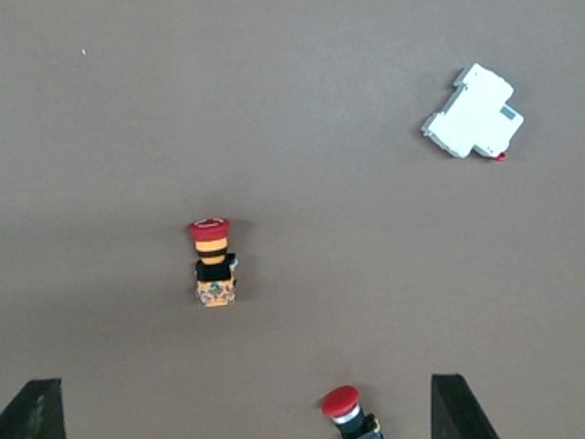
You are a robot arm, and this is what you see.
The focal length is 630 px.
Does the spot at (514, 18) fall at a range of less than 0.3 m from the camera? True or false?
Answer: false
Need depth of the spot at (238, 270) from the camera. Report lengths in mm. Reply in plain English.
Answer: Seen from the camera, the spot at (238, 270) lies at a depth of 609 mm.
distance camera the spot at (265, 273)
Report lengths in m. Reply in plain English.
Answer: Along the camera's viewing axis, the spot at (265, 273) is 0.609 m out.
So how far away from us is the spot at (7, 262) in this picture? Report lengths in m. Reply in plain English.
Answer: The spot at (7, 262) appears at a camera distance of 0.608 m.
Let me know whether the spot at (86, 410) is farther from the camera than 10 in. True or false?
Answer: true
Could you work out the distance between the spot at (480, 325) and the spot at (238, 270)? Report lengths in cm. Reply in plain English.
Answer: Between the spot at (480, 325) and the spot at (238, 270), the distance is 24.0 cm.
